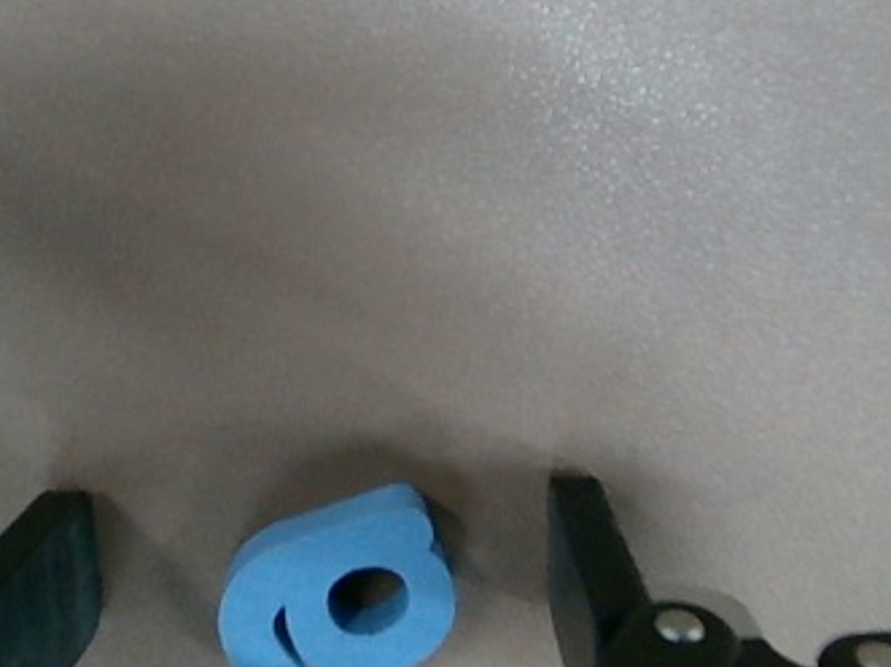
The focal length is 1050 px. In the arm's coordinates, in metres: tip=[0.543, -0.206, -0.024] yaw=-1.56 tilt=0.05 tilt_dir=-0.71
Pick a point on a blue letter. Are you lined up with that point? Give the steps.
Blue letter: pixel (337, 601)
Where the gripper would land: (319, 560)
Offset right in the image: about 0.003 m
Offset up in the image: about 0.003 m
Image right, in the arm's axes = (cos(yaw), sin(yaw)) = (cos(-1.56), sin(-1.56)) = (0.011, -1.000)
Image up, in the arm's axes = (-sin(yaw), cos(yaw)) = (1.000, 0.011)
Move = offset right * image right + offset up * image up = 0.003 * (0.011, -1.000) + 0.003 * (1.000, 0.011) = (0.003, -0.003) m
Target = tip + move = (0.543, -0.206) + (0.003, -0.003) = (0.546, -0.209) m
Distance to move = sqrt(0.003^2 + (-0.003)^2) = 0.004 m
Lined up (within 0.02 m)? 0.004 < 0.02, so yes
